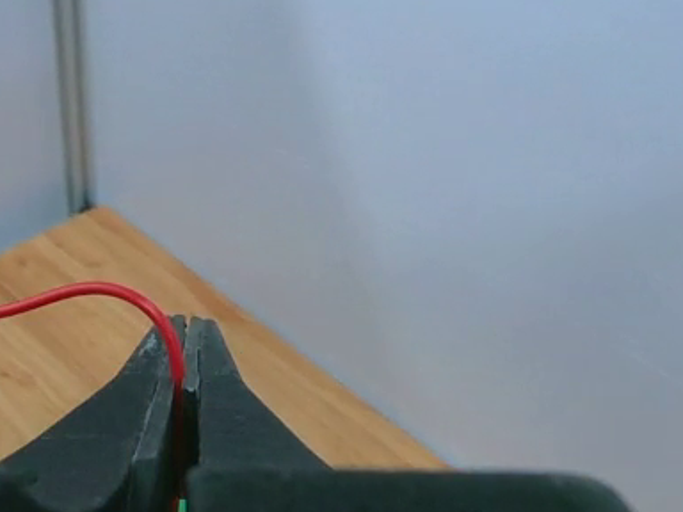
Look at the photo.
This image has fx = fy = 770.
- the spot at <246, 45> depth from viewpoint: 0.726 metres
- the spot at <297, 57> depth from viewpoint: 0.696 metres
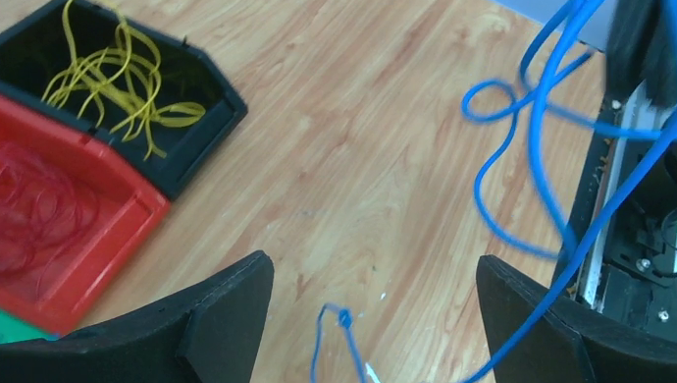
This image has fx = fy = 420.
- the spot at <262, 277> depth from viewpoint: 0.137 metres
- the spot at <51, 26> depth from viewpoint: 0.394 metres
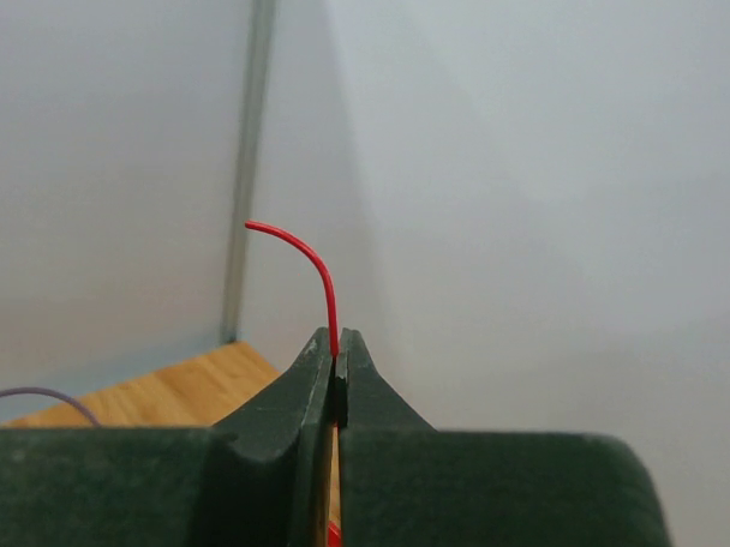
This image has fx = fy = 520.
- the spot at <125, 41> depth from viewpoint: 0.762 metres
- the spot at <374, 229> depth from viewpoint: 0.830 metres
